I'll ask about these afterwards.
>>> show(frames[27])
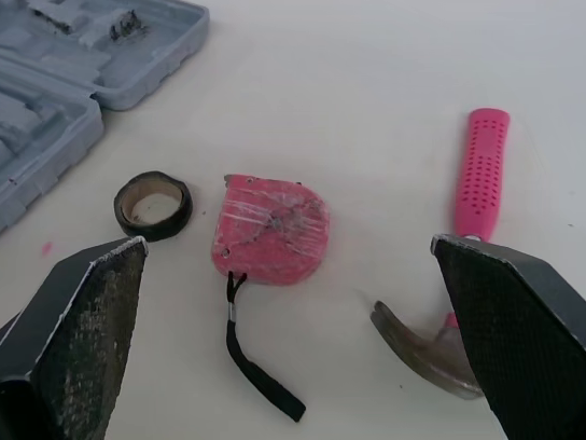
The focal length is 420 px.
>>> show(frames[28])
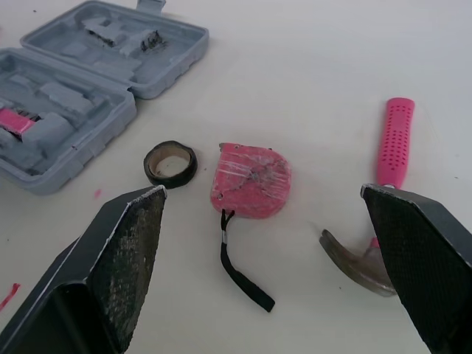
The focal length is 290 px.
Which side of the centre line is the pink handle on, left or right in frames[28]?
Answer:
right
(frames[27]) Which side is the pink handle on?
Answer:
right
